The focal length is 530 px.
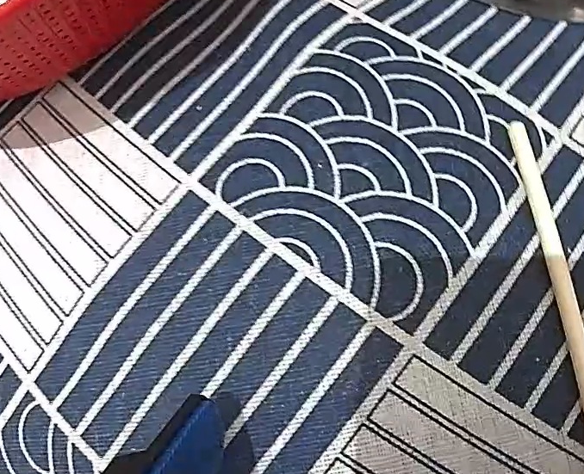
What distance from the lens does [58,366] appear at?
0.136 metres

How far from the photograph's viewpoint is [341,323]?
0.420 ft

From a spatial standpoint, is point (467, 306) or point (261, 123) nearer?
point (467, 306)

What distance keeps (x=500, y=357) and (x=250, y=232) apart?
0.071 m

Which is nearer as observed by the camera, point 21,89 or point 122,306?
point 122,306

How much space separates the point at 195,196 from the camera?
147mm

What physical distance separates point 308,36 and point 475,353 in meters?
0.109

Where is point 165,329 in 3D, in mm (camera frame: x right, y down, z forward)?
(-34, 23, 135)

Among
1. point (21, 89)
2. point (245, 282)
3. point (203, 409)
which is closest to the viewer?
point (203, 409)

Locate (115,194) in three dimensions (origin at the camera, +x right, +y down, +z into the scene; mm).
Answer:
(-53, -12, 152)

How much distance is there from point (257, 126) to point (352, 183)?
34 mm

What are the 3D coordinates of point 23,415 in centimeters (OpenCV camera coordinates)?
(-8.0, 4.8, 13.2)

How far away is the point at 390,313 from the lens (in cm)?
12.7

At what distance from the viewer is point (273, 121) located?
0.499 ft

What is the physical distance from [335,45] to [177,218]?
71mm

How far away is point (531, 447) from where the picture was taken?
0.357 feet

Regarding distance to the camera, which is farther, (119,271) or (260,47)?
(260,47)

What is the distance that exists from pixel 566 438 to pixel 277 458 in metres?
0.070

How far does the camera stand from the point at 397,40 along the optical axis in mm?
157

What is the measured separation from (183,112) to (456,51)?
86 mm

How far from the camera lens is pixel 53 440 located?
5.05 inches

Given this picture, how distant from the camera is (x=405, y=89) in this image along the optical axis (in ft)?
0.490

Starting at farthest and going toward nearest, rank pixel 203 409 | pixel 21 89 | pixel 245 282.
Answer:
pixel 21 89 → pixel 245 282 → pixel 203 409
